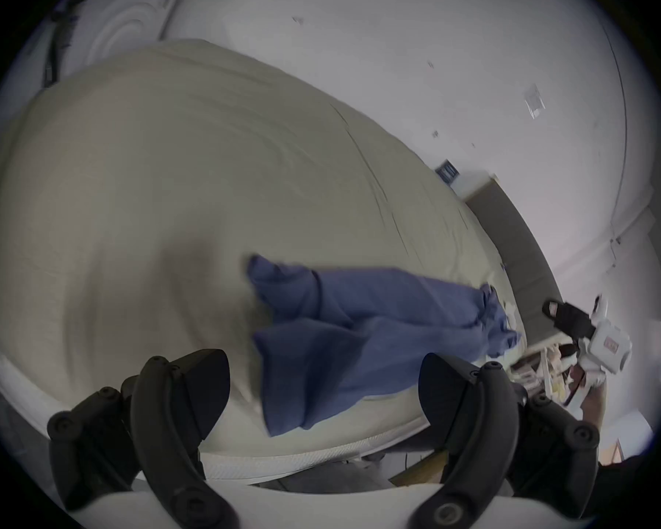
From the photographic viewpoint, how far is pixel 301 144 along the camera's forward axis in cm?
31.6

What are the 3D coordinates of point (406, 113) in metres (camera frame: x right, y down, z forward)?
(0.417, -0.824, 0.894)

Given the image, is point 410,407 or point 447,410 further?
point 410,407

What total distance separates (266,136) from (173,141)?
142 mm

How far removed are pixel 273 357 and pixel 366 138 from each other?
64.8 centimetres

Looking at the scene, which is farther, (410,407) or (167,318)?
(410,407)

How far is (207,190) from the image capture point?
176 millimetres

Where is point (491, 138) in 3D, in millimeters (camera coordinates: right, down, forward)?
(1090, -838, 951)

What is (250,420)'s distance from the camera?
0.11 metres

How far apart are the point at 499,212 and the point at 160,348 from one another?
5.335 ft

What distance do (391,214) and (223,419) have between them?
1.272 feet

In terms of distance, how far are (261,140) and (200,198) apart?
152 mm

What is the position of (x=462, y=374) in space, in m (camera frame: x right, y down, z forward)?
(0.050, 0.042, 0.062)

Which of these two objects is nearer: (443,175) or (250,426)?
(250,426)

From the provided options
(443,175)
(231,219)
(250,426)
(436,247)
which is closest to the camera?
(250,426)

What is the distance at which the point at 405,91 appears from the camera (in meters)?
0.79

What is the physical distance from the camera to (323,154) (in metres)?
0.34

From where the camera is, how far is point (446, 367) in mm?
72

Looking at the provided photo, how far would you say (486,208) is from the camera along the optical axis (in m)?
1.16

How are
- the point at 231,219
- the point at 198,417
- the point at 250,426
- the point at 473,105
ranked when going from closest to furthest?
the point at 198,417 → the point at 250,426 → the point at 231,219 → the point at 473,105

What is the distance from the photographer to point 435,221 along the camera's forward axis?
537 mm

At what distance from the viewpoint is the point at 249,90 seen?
1.076 feet

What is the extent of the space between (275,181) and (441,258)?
388 millimetres
